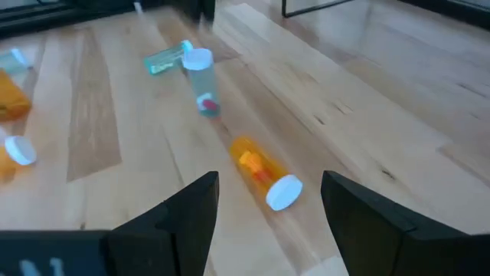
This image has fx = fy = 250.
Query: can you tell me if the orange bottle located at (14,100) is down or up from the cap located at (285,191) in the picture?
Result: up
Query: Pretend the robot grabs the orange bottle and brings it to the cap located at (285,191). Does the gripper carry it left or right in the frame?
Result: right
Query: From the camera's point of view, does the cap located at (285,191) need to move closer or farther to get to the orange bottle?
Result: farther
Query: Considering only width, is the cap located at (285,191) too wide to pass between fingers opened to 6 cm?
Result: no
